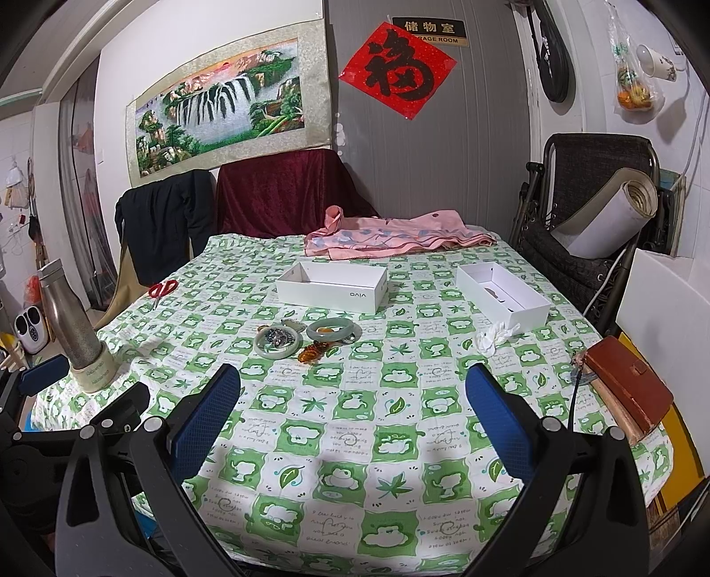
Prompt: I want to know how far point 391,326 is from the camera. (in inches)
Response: 16.1 inches, roughly.

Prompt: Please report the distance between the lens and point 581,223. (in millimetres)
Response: 497 millimetres from the camera.

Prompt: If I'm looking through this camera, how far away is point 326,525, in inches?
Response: Point 326,525 sits about 6.2 inches away.

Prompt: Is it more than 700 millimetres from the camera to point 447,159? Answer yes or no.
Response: yes

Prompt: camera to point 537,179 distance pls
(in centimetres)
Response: It's about 72.9 centimetres away.

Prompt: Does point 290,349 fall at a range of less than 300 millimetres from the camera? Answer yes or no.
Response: no

